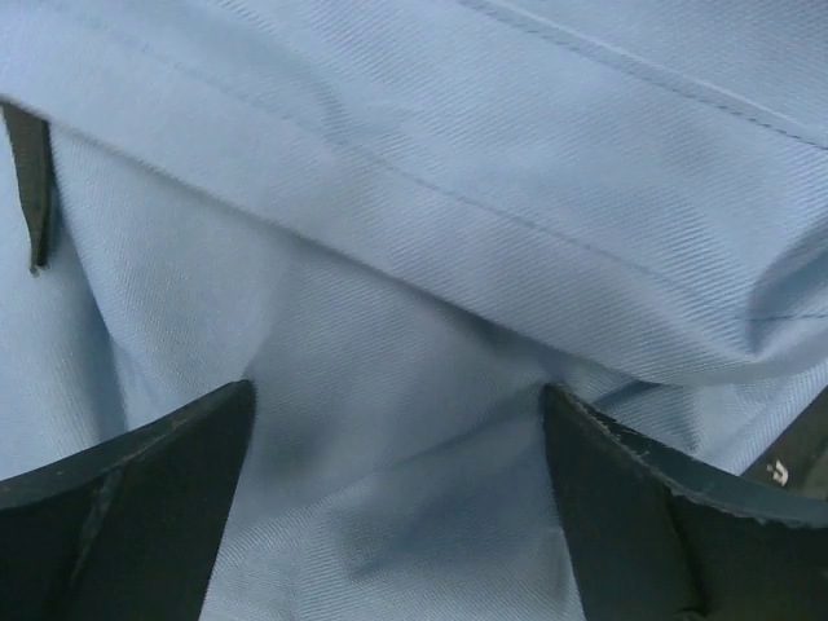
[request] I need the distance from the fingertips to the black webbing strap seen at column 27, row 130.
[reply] 12.2 cm
